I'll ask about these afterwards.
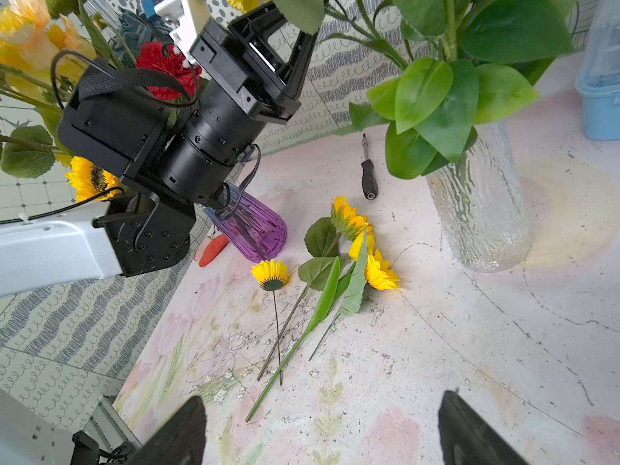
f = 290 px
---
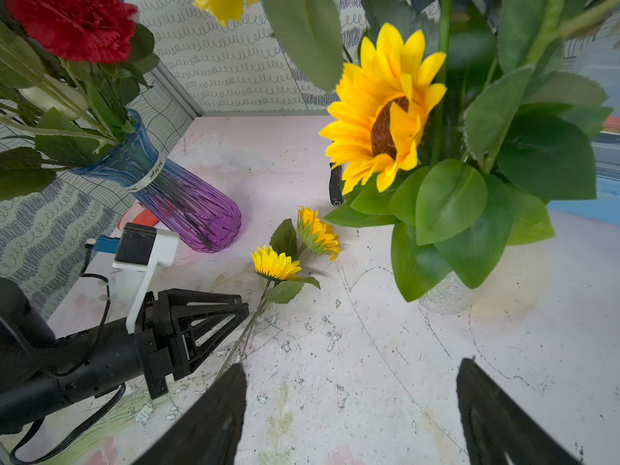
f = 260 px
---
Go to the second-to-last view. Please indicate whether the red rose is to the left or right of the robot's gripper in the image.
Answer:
left
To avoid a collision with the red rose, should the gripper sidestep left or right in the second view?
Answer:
right
